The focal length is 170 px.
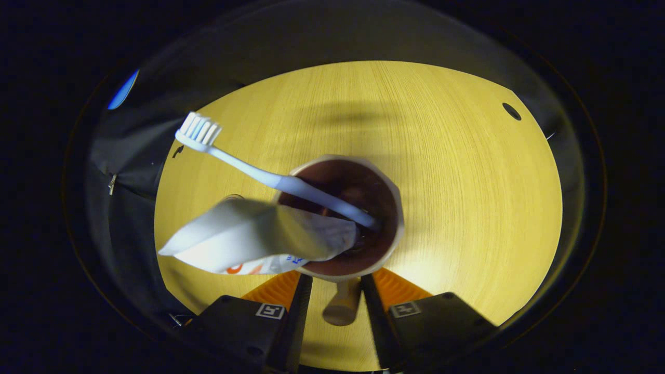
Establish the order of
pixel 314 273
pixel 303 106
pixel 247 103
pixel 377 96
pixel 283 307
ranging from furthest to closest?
pixel 247 103
pixel 303 106
pixel 377 96
pixel 314 273
pixel 283 307

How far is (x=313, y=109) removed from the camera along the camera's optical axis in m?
0.244

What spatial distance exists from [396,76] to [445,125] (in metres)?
0.150

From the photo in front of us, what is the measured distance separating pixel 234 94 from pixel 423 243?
550 mm

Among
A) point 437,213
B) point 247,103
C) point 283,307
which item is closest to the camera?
point 283,307

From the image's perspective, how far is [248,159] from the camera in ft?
0.828

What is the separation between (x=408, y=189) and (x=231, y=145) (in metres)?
0.315

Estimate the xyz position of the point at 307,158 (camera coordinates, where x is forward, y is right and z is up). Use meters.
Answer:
(0.226, -0.034, 0.053)

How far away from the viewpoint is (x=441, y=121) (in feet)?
0.629

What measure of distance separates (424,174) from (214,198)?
341mm

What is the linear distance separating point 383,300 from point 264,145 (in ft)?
0.900

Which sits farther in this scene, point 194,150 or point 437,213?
point 194,150

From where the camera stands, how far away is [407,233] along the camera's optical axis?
175 millimetres

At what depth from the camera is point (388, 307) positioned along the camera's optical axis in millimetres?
62

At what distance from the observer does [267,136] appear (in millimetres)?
253

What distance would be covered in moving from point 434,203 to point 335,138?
0.162 metres

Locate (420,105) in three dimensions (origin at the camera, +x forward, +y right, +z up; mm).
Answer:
(205, 138, 155)

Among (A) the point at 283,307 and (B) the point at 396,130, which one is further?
(B) the point at 396,130

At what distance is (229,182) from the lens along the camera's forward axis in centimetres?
25.2

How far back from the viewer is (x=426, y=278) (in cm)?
15.6

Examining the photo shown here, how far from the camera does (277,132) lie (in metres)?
0.250

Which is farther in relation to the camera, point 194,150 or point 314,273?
point 194,150

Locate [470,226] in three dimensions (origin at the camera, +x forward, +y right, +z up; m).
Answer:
(0.155, 0.176, -0.049)
